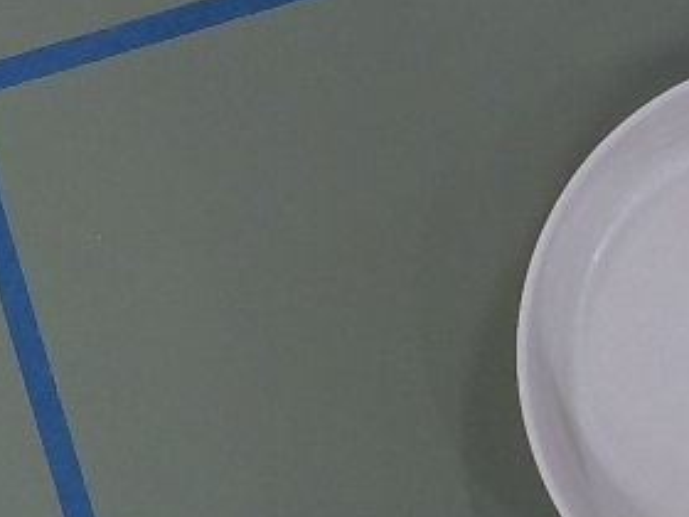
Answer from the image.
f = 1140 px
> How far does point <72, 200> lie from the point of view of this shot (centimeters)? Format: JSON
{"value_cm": 38.7}
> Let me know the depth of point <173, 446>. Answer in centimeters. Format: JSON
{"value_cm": 39.2}
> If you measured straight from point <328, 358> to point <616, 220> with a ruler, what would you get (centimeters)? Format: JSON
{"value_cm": 10.8}
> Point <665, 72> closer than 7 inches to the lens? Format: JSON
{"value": false}
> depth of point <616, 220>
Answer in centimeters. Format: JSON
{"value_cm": 39.5}
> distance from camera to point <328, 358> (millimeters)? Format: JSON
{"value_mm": 396}
